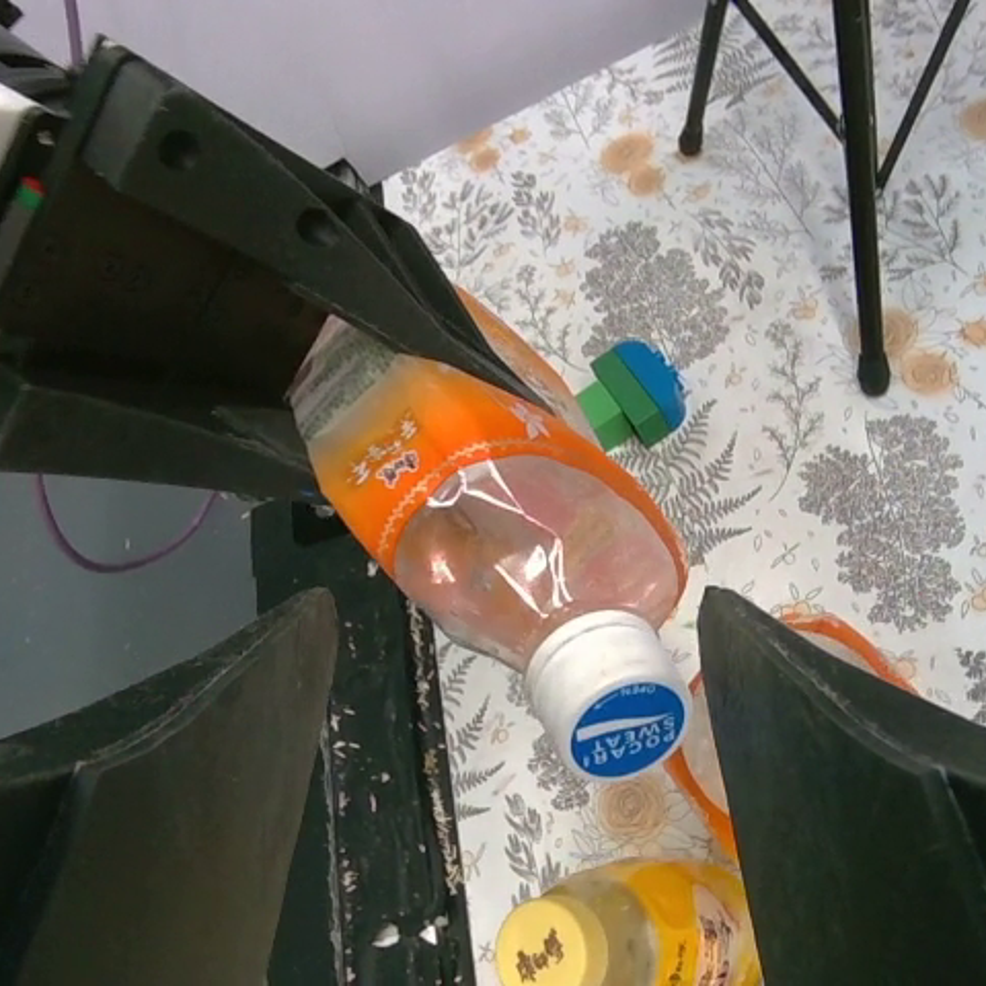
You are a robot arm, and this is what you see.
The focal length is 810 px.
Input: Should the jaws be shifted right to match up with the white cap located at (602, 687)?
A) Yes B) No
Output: A
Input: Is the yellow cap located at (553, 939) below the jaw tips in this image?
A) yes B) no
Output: A
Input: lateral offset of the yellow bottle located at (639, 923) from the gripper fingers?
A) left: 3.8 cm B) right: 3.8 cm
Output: B
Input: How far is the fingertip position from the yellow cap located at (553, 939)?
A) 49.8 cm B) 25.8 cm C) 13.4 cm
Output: C
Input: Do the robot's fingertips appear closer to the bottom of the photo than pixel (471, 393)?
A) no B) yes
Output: B
